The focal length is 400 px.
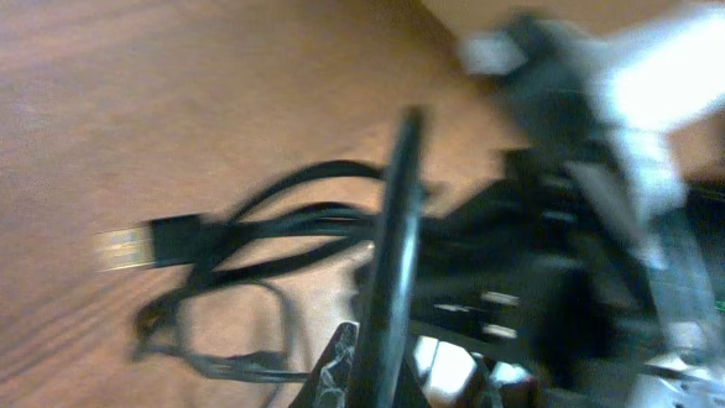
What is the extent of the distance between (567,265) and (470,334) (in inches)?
2.03

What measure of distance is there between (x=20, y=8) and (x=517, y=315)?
1.947 feet

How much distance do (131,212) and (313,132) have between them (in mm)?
242

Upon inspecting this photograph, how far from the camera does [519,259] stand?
0.451ft

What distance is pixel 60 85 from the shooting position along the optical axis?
1.412ft

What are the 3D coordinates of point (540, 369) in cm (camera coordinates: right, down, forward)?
(6.7, 6.2, 14.9)

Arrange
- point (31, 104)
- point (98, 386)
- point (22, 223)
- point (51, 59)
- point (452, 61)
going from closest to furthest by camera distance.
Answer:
point (98, 386)
point (22, 223)
point (31, 104)
point (51, 59)
point (452, 61)

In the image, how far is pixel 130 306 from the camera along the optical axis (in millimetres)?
363

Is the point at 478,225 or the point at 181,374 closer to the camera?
the point at 478,225

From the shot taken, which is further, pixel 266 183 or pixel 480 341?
pixel 266 183

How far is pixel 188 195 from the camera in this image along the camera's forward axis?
434 millimetres

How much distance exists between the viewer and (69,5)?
48.0 cm

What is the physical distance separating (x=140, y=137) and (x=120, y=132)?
0.02m

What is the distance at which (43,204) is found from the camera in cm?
37.3

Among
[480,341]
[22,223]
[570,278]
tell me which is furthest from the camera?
[22,223]

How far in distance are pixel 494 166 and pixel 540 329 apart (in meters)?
0.57

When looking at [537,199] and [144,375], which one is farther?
[144,375]

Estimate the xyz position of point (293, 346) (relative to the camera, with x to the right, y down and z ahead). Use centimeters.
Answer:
(-6.9, 14.4, 40.6)

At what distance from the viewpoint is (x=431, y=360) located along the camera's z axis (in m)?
0.47

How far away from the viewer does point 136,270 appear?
38.0cm

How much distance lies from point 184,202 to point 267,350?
0.582ft

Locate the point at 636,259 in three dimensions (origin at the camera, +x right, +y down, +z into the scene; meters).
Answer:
(0.091, 0.018, 0.130)

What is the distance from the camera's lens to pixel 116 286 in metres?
0.37
